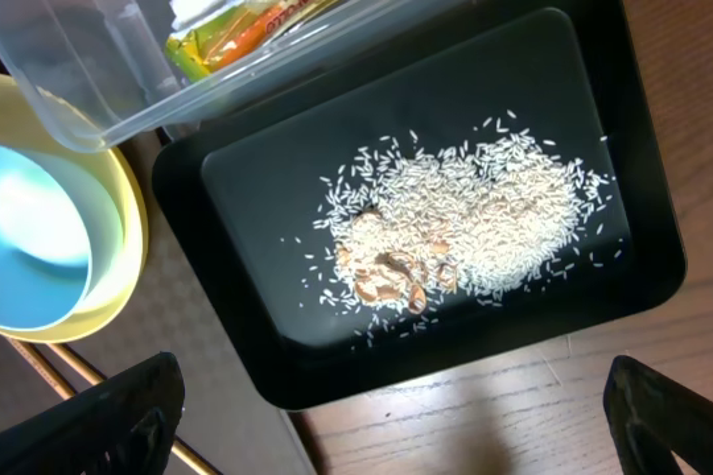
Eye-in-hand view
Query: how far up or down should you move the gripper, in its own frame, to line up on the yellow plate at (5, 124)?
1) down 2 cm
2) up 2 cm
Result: 2)
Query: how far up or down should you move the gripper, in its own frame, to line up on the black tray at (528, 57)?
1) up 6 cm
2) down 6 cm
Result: 1)
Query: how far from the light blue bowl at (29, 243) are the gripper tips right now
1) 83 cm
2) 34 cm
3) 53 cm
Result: 2)
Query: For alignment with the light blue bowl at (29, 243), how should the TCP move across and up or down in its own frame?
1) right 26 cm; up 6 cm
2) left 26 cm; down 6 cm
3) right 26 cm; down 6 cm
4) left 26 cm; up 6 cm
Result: 2)
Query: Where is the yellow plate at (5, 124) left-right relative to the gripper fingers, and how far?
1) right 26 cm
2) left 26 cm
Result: 2)
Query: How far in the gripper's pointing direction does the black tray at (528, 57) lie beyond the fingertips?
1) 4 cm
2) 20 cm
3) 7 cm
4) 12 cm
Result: 2)
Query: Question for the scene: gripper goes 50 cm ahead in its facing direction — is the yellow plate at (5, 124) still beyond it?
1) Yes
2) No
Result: 2)
